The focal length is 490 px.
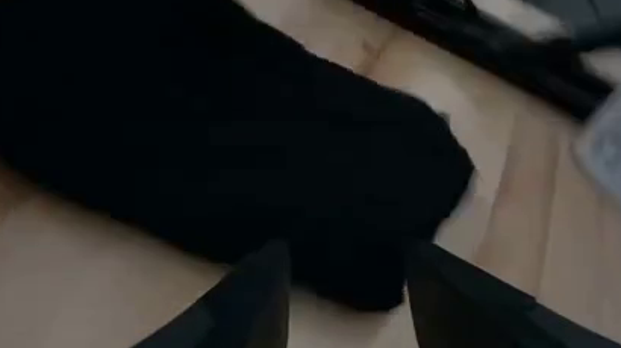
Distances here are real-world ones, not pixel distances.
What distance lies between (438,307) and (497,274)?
0.266m

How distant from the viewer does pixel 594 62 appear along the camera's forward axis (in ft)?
1.545

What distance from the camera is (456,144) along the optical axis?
1.270 ft

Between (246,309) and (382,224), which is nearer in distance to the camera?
(246,309)

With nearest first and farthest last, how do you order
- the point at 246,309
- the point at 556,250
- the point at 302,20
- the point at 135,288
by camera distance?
the point at 246,309 < the point at 135,288 < the point at 556,250 < the point at 302,20

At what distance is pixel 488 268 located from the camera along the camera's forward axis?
12.97 inches

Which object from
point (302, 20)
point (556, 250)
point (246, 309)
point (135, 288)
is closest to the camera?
point (246, 309)

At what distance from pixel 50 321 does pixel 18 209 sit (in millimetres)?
71

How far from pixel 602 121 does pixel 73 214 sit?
40.4 centimetres

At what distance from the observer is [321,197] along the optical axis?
30.3 centimetres

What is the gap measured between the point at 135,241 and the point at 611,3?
9.627ft

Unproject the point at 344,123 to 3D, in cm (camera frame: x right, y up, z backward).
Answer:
(2.4, 3.6, -34.7)

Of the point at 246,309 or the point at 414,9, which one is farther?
the point at 414,9

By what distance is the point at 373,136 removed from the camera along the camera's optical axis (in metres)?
0.349

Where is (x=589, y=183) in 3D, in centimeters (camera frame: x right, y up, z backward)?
(23.9, -0.8, -41.7)

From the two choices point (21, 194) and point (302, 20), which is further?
point (302, 20)

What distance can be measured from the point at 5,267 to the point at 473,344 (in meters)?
0.252

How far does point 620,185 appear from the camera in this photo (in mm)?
410

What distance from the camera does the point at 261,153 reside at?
12.27 inches

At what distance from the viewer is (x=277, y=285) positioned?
85 mm

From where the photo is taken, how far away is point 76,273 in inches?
10.04

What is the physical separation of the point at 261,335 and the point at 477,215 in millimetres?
313

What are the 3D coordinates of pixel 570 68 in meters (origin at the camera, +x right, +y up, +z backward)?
(0.247, 0.100, -0.466)
